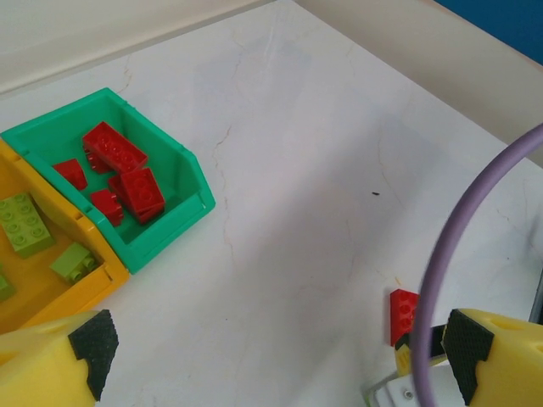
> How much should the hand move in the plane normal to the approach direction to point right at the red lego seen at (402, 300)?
Right by 5.9 in, down by 7.9 in.
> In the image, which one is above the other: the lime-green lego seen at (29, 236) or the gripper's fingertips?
The lime-green lego seen at (29, 236).
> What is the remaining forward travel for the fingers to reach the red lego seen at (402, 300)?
Approximately 9.2 in.
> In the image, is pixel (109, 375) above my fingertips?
No.
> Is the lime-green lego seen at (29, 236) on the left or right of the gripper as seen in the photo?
Left.
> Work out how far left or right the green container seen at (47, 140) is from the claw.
Left by 9.5 in.
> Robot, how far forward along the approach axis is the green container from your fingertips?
Approximately 10.8 in.
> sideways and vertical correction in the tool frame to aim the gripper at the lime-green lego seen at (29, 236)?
Left by 9.6 in, down by 3.9 in.
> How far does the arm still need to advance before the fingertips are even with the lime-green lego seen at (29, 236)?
Approximately 8.2 in.
